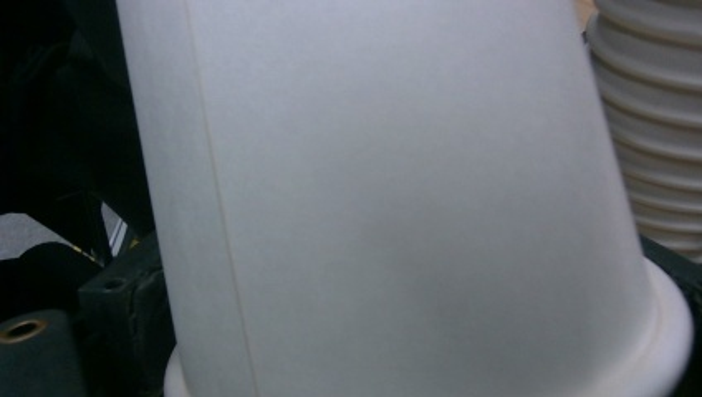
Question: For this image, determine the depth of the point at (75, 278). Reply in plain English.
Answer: 0.319 m.

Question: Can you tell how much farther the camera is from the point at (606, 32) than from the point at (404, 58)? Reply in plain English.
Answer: Roughly 0.075 m.

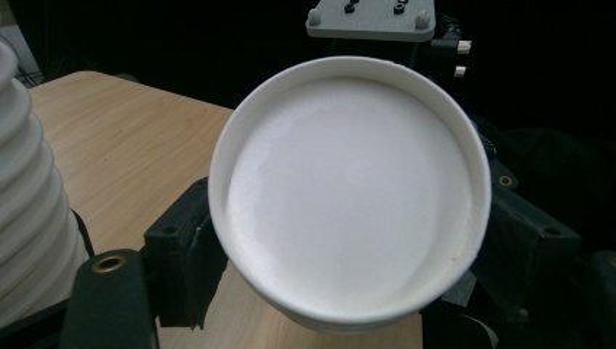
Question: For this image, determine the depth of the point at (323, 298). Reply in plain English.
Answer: 0.071 m.

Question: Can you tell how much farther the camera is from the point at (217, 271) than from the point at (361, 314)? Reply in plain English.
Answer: Roughly 0.020 m.

